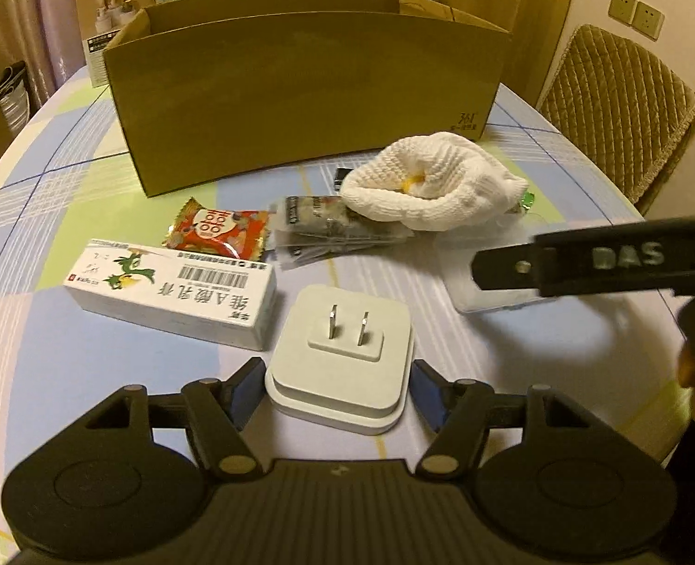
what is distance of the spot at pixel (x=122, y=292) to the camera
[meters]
It's about 0.155 m away.

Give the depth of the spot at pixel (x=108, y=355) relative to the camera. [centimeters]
Around 16.0 cm.

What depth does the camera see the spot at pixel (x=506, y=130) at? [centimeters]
Looks like 37.0 cm.

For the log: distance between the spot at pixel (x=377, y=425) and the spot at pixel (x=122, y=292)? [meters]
Best guess: 0.144 m.

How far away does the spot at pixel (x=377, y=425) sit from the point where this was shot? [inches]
The camera is 5.3 in from the spot at pixel (x=377, y=425).

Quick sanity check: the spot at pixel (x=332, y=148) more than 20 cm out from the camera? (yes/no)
yes

